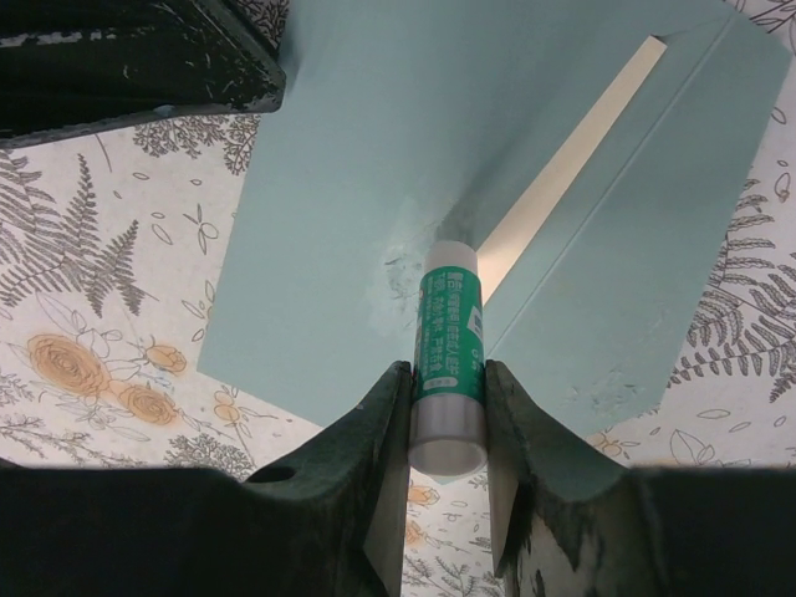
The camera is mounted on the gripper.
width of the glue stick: 1.8 cm
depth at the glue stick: 12.4 cm
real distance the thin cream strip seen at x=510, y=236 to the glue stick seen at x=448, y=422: 8.3 cm
